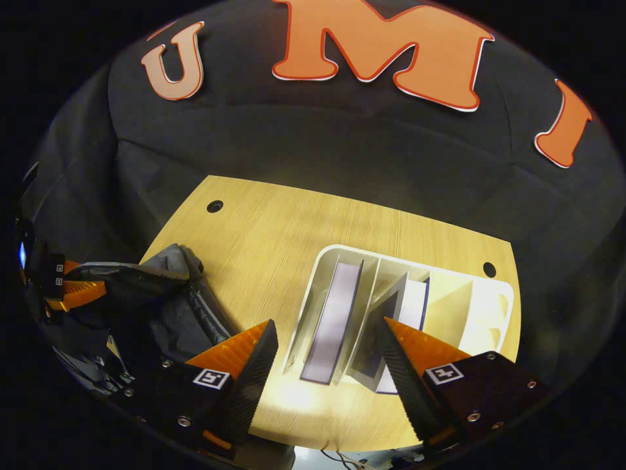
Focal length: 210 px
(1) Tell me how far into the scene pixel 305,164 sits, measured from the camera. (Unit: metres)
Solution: Looks like 0.535 metres.
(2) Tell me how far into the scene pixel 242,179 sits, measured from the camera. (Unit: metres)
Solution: Looks like 0.692 metres.
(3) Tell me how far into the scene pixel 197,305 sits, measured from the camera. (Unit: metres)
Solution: Looks like 0.378 metres.
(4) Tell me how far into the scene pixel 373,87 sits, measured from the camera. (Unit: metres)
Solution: Looks like 0.272 metres.
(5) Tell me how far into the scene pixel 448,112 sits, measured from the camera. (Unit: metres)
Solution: Looks like 0.258 metres.
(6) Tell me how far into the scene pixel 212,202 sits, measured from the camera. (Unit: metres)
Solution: Looks like 0.637 metres.
